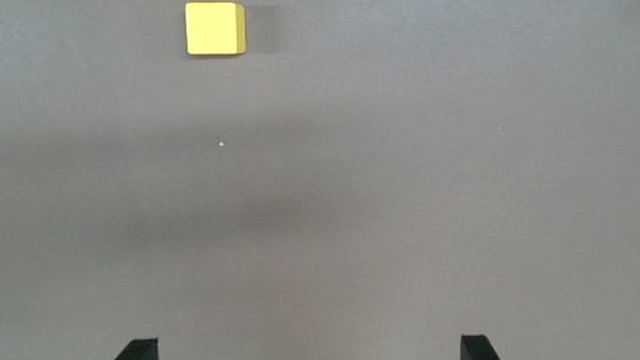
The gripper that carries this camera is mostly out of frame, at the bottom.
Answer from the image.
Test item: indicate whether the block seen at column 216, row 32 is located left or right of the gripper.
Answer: Left, I think.
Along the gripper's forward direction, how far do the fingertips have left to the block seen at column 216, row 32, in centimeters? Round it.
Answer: The block seen at column 216, row 32: 35cm.
